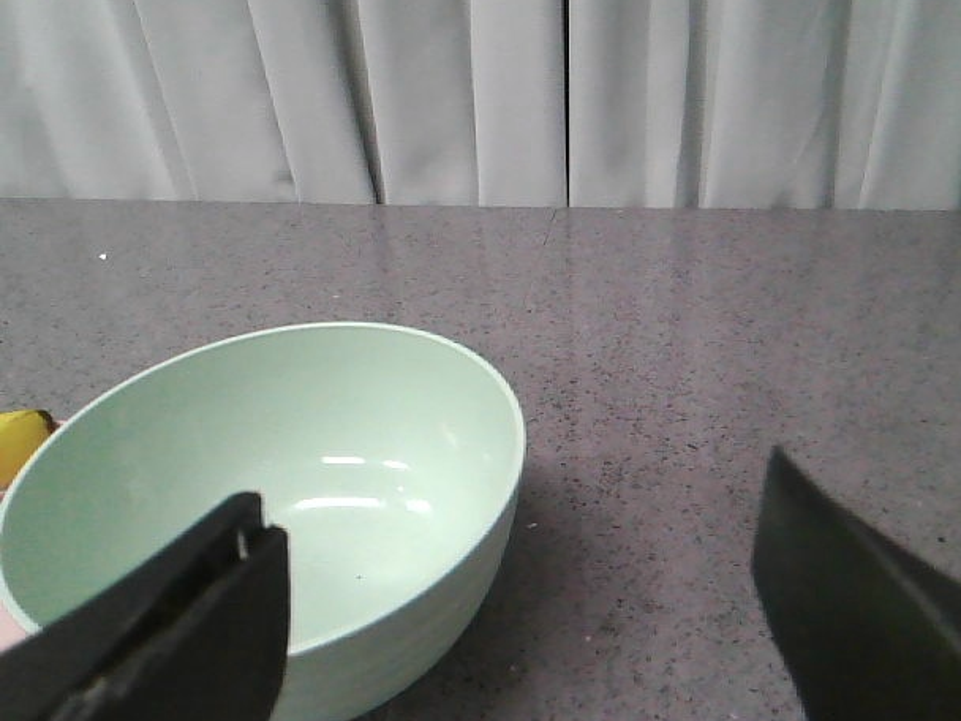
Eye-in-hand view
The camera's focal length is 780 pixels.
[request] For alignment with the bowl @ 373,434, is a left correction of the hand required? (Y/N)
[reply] Y
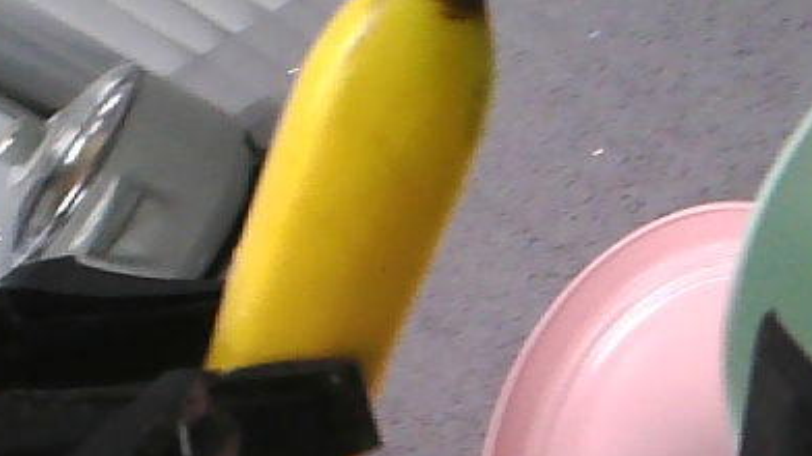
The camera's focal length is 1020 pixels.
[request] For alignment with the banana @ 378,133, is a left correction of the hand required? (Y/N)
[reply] Y
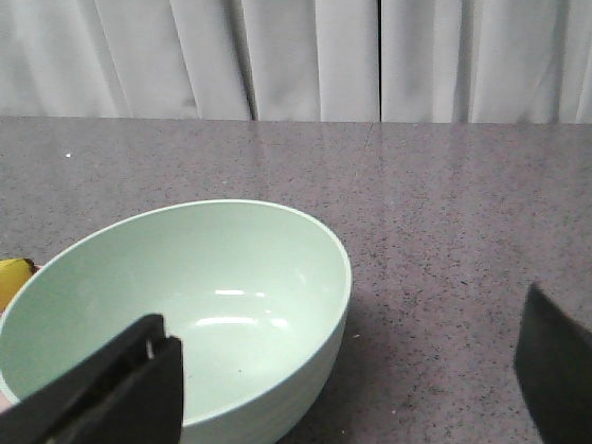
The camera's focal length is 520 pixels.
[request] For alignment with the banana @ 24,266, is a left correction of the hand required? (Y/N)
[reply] Y
